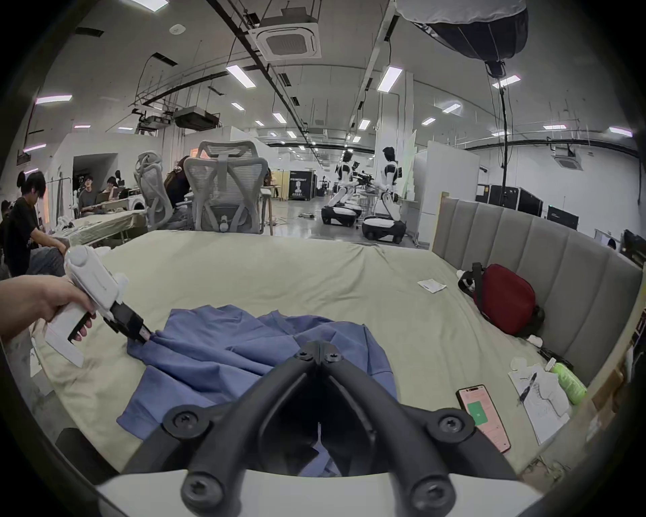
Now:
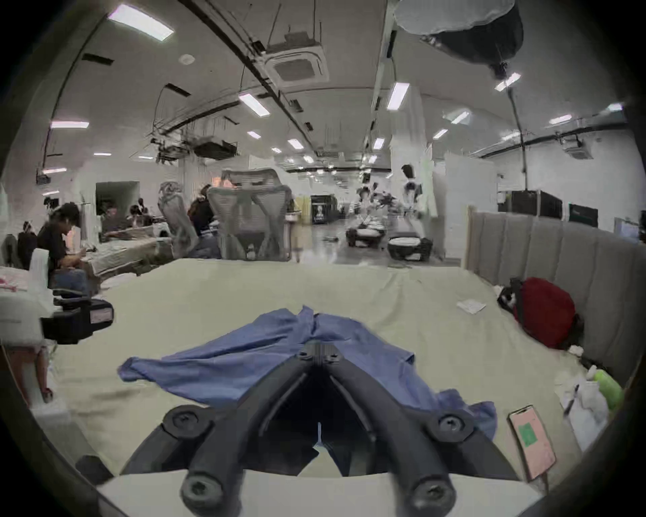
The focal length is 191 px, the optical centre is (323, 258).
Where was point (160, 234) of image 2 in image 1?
[136, 207]
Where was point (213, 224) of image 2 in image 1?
[188, 195]
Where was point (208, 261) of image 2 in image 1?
[182, 233]
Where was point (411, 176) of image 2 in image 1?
[392, 159]
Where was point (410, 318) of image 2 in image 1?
[369, 291]
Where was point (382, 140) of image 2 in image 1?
[368, 121]
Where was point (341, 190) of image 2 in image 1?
[322, 168]
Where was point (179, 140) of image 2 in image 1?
[161, 110]
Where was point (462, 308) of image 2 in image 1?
[422, 286]
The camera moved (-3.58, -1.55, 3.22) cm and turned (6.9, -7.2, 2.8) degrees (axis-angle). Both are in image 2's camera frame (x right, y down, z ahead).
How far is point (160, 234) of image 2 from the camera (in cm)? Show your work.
Same point in image 1: (136, 207)
Lens distortion: too large to triangulate
Estimated depth: about 220.5 cm
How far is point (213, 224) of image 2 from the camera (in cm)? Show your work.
Same point in image 1: (188, 195)
Lens distortion: too large to triangulate
Estimated depth: about 132.6 cm
